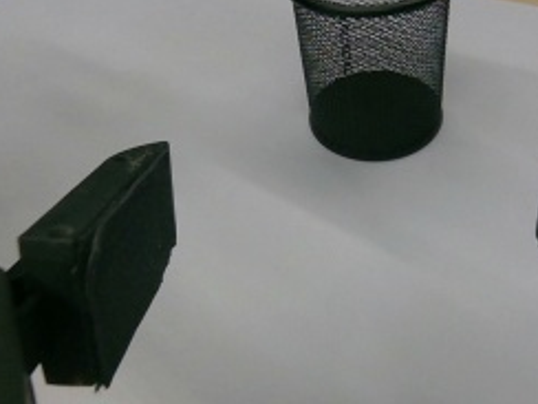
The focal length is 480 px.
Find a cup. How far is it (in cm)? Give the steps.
Pixel: (373, 49)
Edge pixels: (300, 47), (444, 47)
Size in the image = 444 − 300 = 144 px
True size ≈ 7.3 cm
Distance from the camera = focal length × true size ÷ size in the image = 480 × 7.3 ÷ 144 = 24.3 cm
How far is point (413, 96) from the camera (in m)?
0.251
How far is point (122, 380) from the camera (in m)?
0.200
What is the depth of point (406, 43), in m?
0.226
